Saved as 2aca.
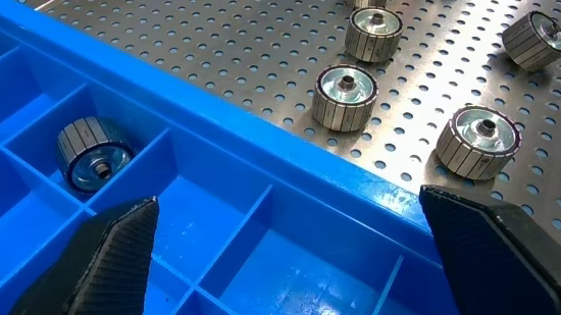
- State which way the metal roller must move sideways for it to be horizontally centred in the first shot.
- left
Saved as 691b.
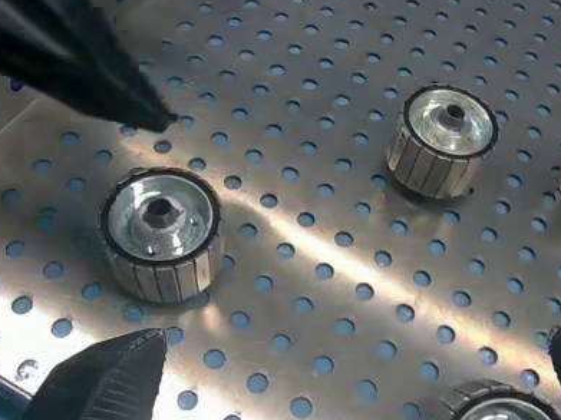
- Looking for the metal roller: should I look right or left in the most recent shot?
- left
